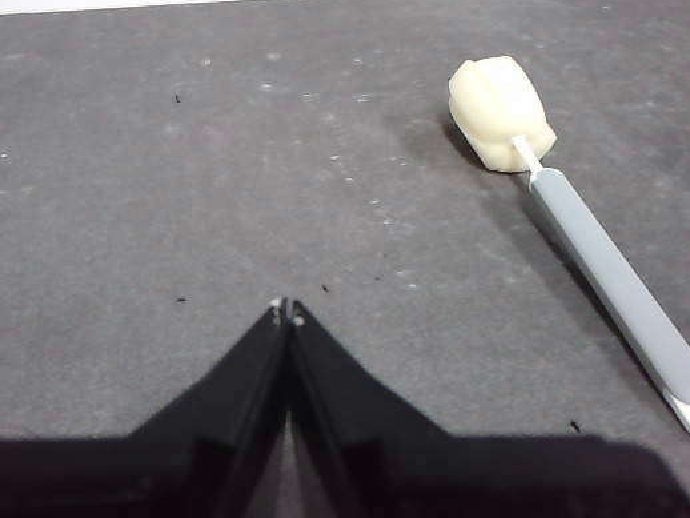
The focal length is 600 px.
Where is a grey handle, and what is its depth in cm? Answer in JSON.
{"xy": [672, 364], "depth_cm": 24.8}
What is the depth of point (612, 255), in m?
0.293
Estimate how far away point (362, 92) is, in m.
0.508
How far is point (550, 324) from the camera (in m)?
0.282
